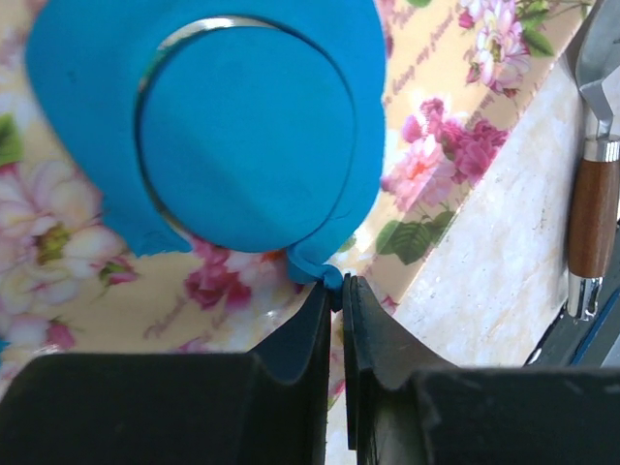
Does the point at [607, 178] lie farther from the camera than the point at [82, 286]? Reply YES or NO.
YES.

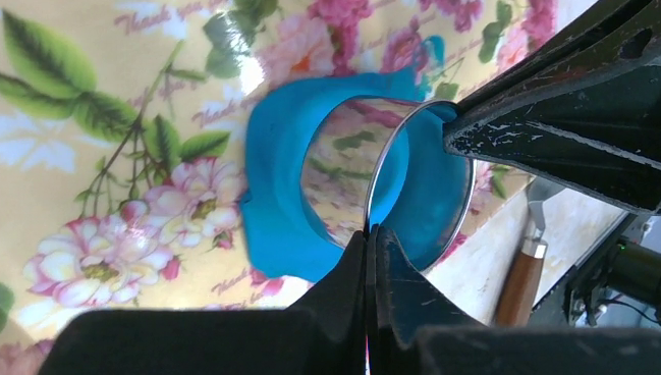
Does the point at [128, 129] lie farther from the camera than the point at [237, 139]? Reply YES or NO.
NO.

